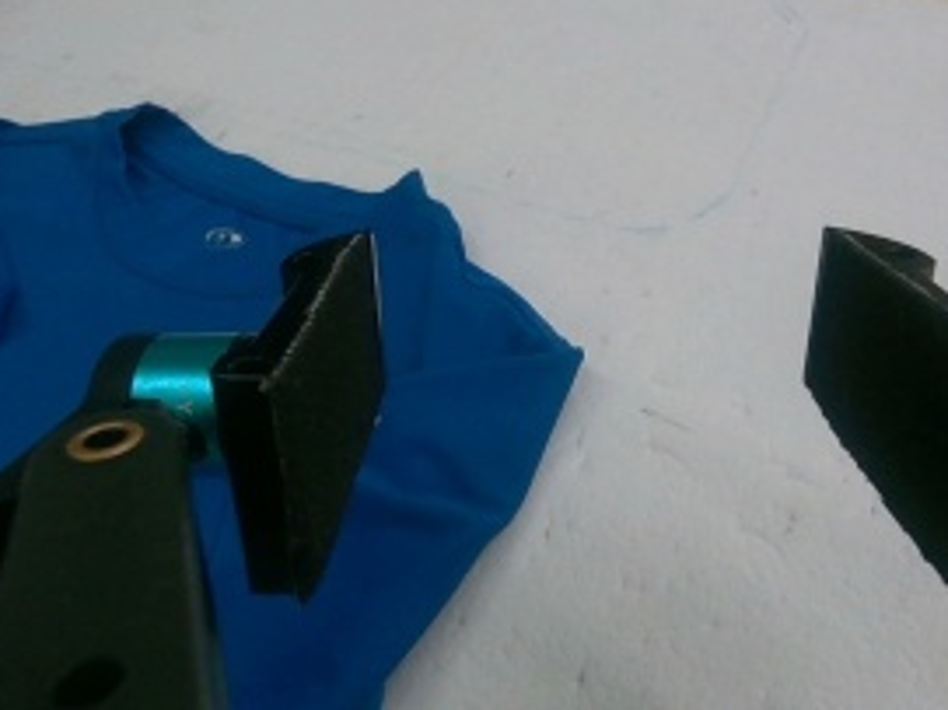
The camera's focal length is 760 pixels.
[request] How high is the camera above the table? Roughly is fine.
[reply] 174 mm
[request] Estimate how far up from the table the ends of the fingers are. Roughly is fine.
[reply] 88 mm
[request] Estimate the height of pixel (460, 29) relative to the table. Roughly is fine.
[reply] 0 mm
